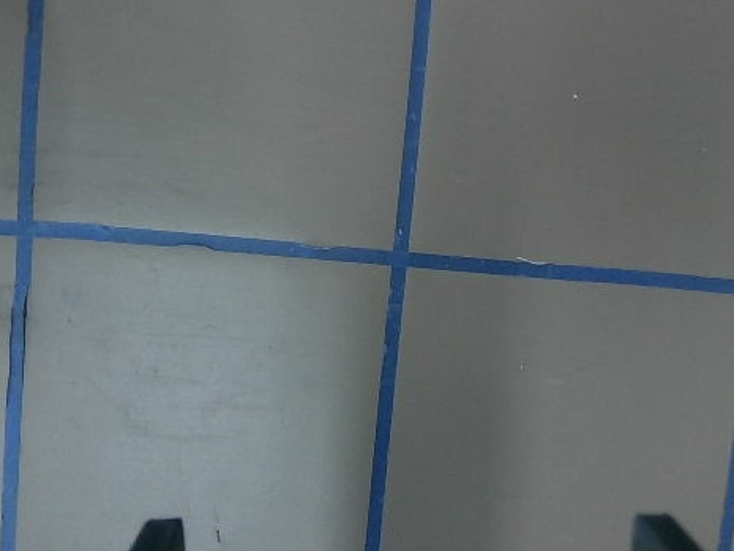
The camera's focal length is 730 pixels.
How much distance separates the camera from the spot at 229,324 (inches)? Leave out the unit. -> 18.7
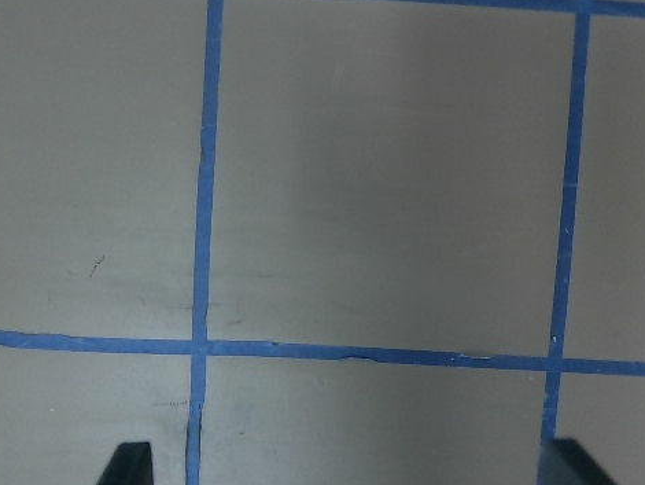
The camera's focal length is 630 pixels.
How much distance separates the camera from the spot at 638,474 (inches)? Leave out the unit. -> 17.9
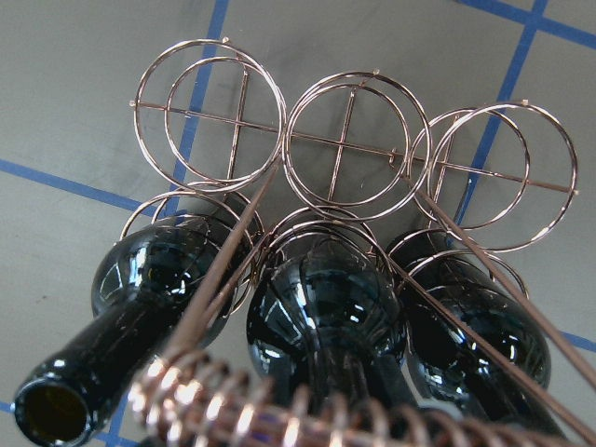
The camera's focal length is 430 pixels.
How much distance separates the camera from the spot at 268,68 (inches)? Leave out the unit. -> 13.7
